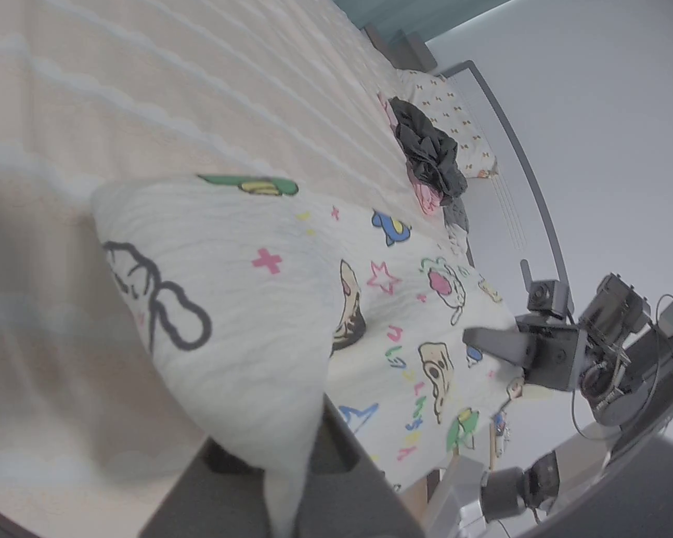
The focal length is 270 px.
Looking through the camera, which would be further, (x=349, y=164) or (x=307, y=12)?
(x=307, y=12)

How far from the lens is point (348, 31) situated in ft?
2.554

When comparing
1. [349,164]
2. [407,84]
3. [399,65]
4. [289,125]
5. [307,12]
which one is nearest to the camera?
[289,125]

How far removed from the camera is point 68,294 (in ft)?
0.309

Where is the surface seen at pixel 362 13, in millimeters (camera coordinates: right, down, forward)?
(229, -1457, 1171)

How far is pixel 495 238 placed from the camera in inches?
50.47

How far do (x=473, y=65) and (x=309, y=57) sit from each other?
1.511m

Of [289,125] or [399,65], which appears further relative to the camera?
[399,65]

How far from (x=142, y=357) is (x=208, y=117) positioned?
0.198 metres

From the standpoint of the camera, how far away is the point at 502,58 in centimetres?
121.4

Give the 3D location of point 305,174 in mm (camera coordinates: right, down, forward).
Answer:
(-35, -109, 300)

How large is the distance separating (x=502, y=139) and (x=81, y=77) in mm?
1652

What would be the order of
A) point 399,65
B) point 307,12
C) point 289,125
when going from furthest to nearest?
point 399,65, point 307,12, point 289,125

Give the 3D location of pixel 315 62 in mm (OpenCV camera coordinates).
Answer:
(-24, -390, 424)

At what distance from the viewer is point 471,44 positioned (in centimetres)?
129.9

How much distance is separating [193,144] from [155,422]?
0.643ft

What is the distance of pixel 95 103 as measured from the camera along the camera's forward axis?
11.1cm

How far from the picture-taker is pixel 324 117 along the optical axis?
386 millimetres

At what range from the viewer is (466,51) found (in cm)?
132.5

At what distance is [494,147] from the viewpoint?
4.170 ft

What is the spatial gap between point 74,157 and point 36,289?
0.263 ft

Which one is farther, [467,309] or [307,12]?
[307,12]

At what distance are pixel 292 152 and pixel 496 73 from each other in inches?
66.80
